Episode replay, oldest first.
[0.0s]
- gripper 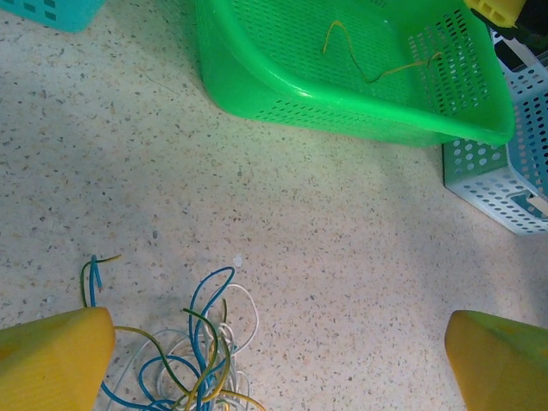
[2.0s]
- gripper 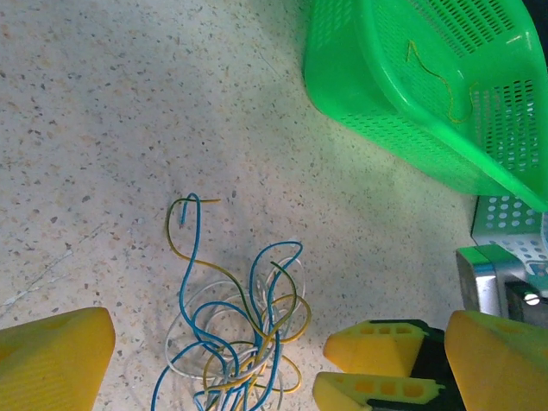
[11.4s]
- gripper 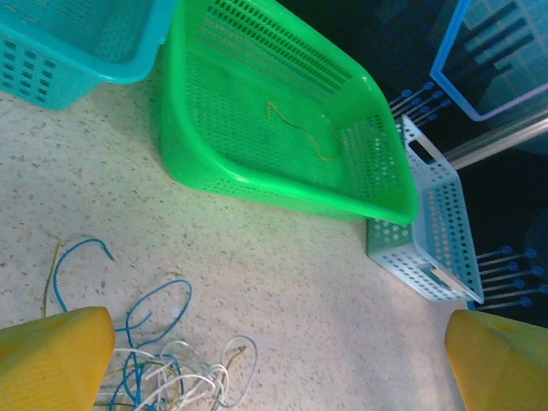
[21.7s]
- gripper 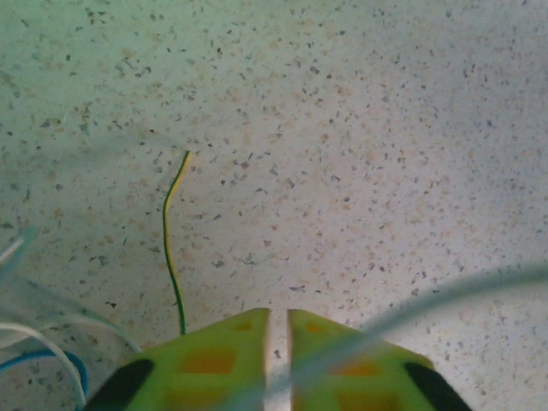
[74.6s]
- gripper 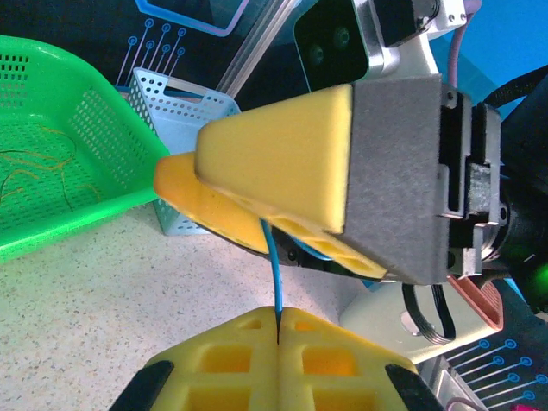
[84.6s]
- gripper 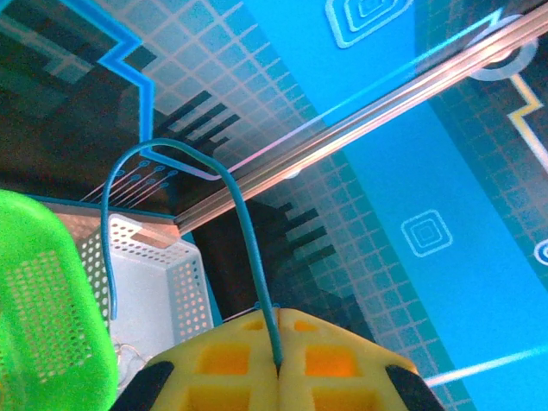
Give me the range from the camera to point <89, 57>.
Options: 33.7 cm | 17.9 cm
33.7 cm
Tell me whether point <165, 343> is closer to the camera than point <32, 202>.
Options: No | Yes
No
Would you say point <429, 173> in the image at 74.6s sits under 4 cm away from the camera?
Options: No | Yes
No
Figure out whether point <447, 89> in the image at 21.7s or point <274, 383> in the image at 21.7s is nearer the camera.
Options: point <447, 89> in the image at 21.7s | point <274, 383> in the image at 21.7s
point <274, 383> in the image at 21.7s
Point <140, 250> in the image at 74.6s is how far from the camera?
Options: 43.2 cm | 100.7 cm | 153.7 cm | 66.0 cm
43.2 cm
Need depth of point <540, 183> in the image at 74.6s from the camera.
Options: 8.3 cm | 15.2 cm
15.2 cm
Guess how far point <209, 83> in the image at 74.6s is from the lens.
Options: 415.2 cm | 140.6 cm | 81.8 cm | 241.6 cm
81.8 cm
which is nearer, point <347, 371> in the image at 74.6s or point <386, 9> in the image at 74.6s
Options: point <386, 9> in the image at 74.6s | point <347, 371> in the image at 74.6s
point <347, 371> in the image at 74.6s
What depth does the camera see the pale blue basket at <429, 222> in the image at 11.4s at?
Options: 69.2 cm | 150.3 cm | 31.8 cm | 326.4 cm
69.2 cm
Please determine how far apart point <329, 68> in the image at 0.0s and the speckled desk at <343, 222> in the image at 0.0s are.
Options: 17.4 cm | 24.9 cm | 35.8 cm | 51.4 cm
17.4 cm
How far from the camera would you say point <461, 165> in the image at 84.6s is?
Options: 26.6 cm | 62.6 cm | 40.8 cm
62.6 cm
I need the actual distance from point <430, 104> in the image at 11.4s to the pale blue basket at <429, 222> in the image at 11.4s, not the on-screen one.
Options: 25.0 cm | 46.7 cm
25.0 cm
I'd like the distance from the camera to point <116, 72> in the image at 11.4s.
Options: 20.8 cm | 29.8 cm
20.8 cm
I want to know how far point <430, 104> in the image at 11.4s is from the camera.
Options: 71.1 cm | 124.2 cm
71.1 cm
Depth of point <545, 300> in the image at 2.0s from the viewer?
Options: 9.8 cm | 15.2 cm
15.2 cm
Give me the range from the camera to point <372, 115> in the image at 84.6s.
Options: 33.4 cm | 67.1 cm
67.1 cm
